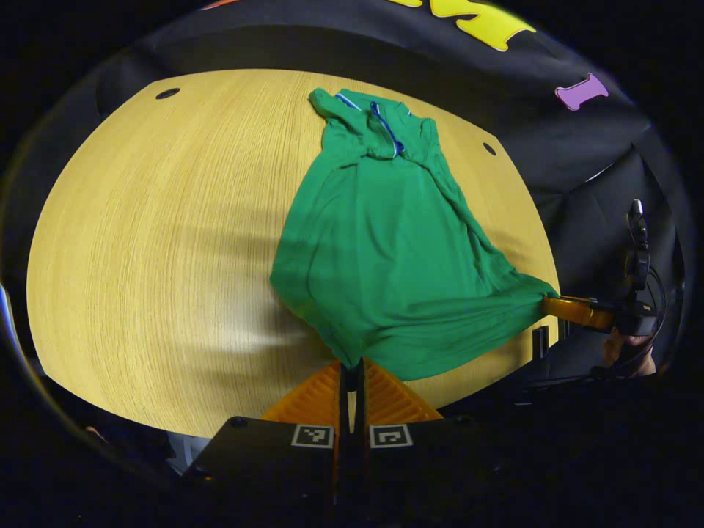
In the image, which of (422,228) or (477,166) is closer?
(422,228)

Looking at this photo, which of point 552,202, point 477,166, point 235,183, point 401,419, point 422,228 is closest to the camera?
point 401,419

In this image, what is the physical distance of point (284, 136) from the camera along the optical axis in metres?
0.27

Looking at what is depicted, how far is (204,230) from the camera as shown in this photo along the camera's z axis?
0.660 feet

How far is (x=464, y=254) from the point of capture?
1.012 feet

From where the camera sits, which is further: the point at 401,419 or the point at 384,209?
the point at 384,209

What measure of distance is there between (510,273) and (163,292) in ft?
1.58

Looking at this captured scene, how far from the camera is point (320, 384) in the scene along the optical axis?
107mm

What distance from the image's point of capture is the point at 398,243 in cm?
26.9

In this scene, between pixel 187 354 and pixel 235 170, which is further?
pixel 235 170

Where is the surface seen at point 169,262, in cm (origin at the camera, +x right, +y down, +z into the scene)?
(-17.9, -0.3, 17.8)

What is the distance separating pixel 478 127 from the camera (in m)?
0.54

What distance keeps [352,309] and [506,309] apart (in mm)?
233

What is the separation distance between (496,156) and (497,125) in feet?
0.49

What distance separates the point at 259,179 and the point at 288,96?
23.1 centimetres

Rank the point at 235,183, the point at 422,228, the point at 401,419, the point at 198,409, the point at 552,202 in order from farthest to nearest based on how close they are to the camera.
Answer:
the point at 552,202 > the point at 422,228 > the point at 235,183 > the point at 198,409 > the point at 401,419

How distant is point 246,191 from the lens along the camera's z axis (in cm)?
22.9

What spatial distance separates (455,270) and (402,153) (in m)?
0.22

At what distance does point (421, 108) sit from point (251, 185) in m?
0.49

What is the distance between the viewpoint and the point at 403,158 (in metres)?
0.33

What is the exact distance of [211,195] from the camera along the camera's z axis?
0.21m

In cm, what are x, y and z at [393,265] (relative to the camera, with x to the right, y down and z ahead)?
(4.6, 0.1, 25.6)

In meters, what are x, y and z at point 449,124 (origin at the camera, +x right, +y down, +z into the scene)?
(0.246, -0.408, 0.462)
